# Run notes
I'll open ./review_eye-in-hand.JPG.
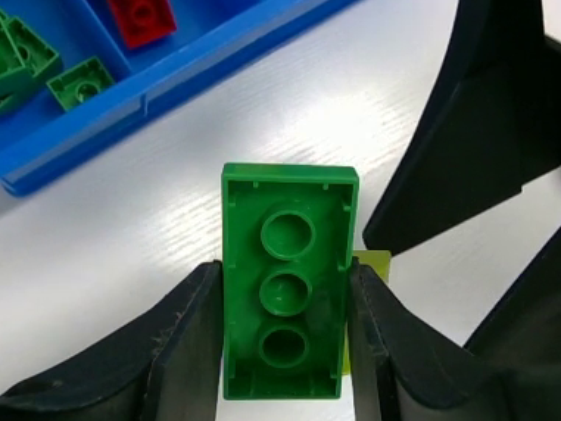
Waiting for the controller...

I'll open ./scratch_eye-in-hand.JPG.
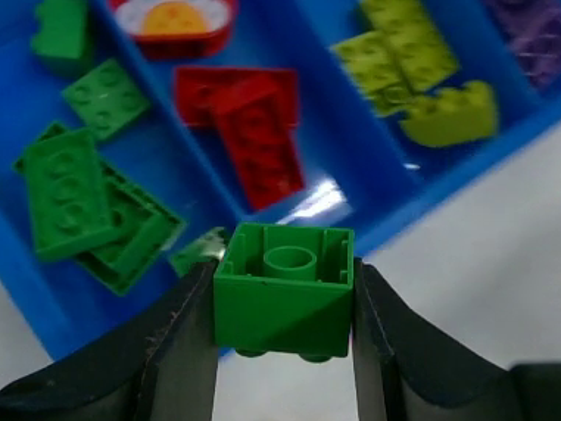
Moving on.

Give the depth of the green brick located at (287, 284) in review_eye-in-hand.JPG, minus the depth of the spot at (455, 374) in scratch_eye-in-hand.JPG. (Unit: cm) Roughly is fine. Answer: 7 cm.
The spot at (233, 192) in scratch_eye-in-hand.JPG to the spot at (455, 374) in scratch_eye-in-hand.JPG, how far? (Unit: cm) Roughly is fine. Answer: Around 24 cm.
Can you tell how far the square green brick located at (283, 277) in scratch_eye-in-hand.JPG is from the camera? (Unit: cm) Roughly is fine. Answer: Around 14 cm.
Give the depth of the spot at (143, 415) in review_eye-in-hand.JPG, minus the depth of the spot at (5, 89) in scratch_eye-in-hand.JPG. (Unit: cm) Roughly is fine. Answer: -23 cm.
